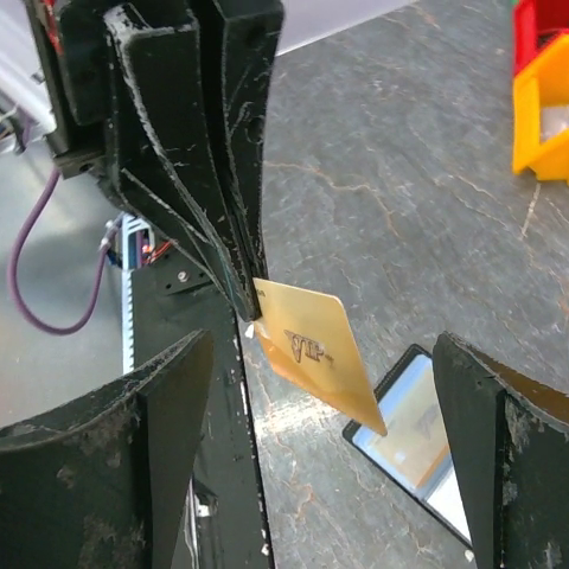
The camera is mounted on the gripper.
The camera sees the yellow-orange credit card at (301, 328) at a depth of 0.171 metres.
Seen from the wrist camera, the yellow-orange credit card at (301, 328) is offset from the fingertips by 0.007 metres left.
